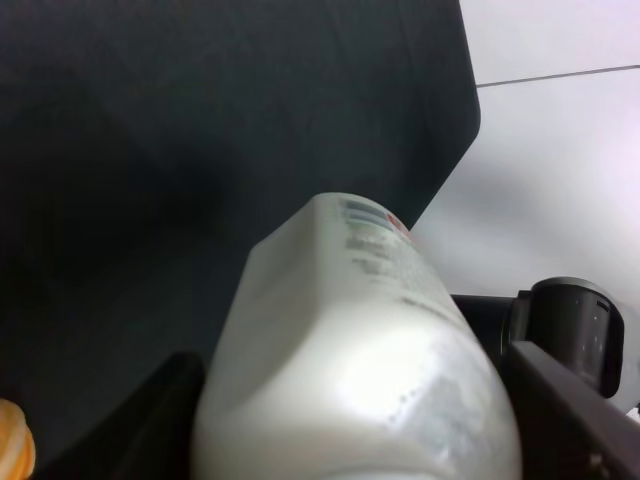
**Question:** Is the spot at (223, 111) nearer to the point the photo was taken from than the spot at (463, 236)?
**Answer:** Yes.

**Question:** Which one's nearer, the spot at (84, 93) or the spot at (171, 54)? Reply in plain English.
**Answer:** Pretty sure it's the spot at (84, 93).

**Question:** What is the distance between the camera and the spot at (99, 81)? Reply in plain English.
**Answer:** The depth is 23.8 centimetres.

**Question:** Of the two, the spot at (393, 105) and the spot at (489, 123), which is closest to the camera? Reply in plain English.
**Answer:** The spot at (393, 105), it seems.

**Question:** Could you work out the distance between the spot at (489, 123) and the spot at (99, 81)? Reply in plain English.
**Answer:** Just about 50.0 centimetres.

